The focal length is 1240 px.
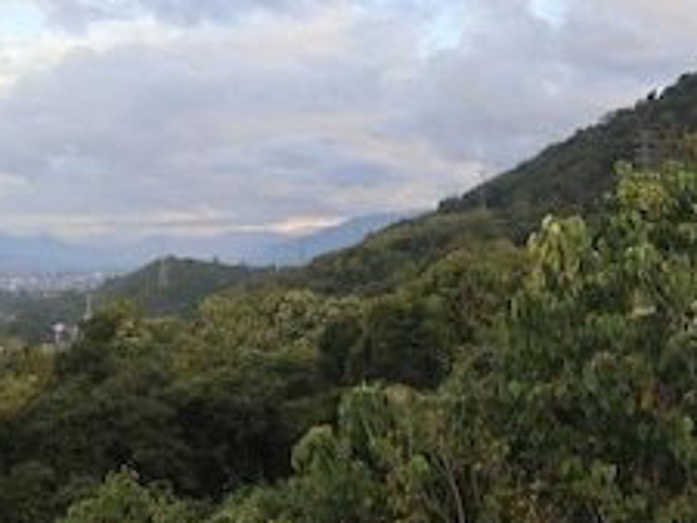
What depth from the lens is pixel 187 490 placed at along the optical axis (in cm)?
2711

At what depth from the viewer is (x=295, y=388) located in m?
30.5

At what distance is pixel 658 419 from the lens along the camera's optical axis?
5.06 metres

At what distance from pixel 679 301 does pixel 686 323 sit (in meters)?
0.11

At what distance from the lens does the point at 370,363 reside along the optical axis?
1145 inches

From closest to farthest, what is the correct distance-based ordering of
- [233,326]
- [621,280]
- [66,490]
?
[621,280] → [66,490] → [233,326]

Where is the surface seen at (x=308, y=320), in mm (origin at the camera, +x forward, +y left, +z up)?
(42049, 1302, -1949)

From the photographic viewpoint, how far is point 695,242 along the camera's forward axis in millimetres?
5192

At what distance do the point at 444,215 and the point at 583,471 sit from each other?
64.6 metres

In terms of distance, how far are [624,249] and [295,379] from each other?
25711mm

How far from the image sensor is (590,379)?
4.99 metres

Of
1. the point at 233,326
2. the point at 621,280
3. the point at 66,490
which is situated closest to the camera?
the point at 621,280

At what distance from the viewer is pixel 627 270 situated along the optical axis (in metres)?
5.12

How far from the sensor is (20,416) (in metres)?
28.4

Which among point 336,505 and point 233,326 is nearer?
point 336,505

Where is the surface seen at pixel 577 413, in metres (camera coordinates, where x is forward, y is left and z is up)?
(5.39, -1.00, -0.66)

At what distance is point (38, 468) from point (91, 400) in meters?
2.33

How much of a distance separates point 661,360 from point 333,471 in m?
1.53

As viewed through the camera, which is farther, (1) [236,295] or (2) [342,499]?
(1) [236,295]

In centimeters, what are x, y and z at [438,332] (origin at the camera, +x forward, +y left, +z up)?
(2784, -204, -158)

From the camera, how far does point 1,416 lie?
2898 centimetres

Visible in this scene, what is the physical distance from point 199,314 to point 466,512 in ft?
132

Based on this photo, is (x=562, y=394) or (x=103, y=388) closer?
(x=562, y=394)
